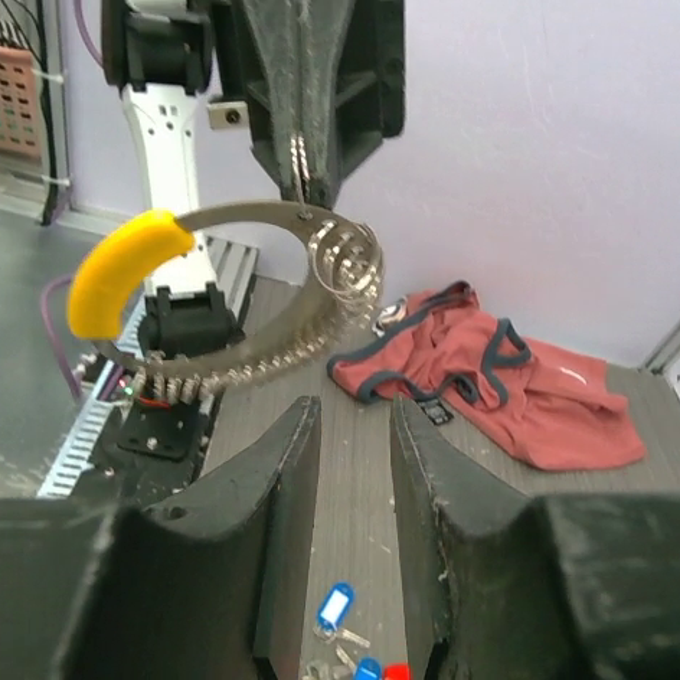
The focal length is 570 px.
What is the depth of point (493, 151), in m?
0.770
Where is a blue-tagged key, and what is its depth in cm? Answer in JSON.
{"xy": [339, 600], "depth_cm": 52.0}
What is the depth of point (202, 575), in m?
0.049
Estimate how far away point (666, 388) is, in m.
0.931
